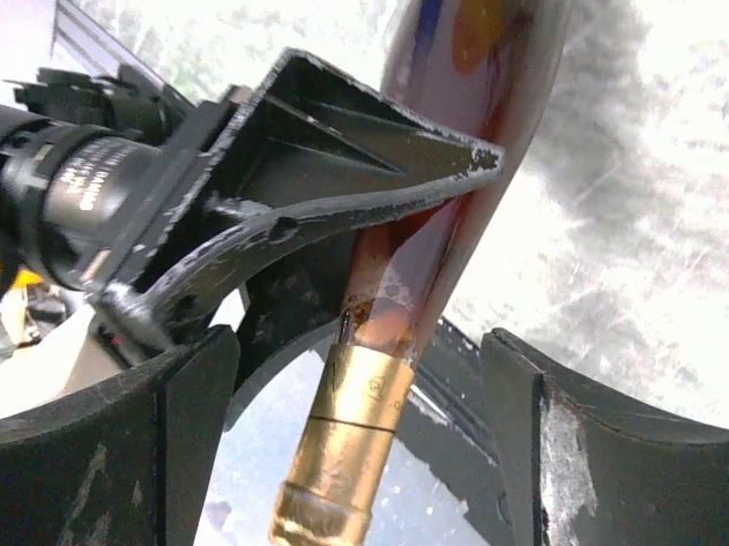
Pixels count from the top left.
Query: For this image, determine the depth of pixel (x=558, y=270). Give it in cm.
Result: 31.4 cm or so.
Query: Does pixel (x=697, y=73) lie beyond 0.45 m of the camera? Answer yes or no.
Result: no
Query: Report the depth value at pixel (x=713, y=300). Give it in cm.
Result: Depth: 26.3 cm.
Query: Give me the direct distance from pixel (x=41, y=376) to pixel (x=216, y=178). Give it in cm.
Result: I get 7.3 cm.
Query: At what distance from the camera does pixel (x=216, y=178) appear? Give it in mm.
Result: Close to 136 mm.
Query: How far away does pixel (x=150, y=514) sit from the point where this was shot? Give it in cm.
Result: 9.5 cm or so.
